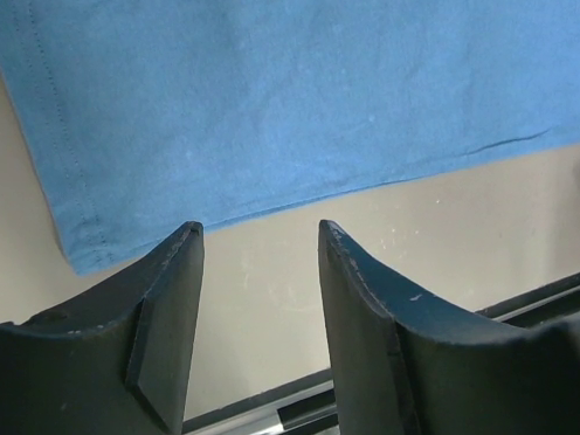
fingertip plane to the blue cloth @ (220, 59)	0.096 metres
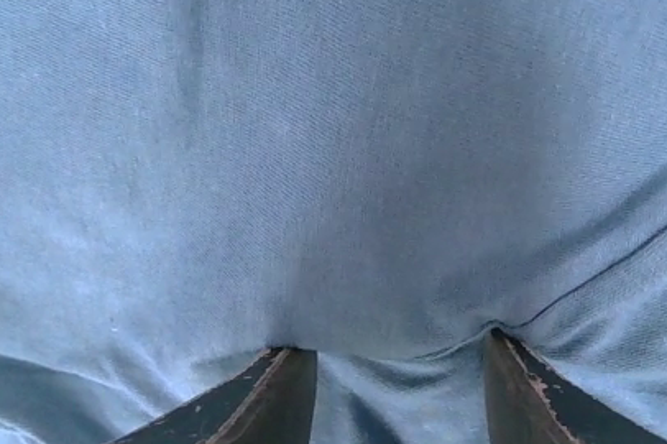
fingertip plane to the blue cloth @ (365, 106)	0.015 metres
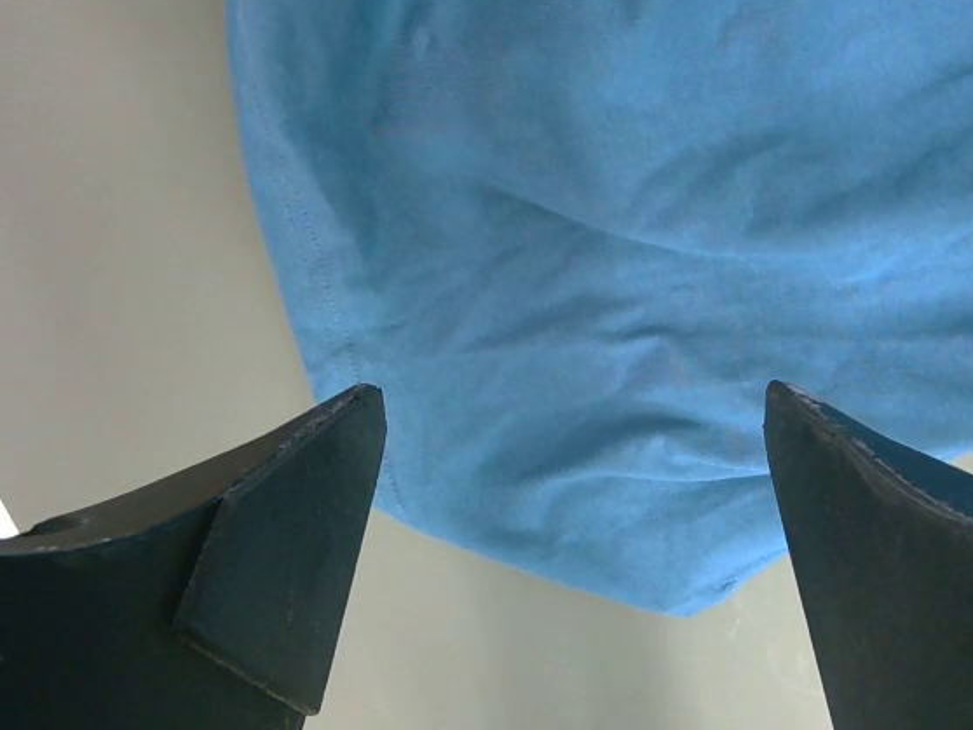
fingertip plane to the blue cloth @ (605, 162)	0.092 metres
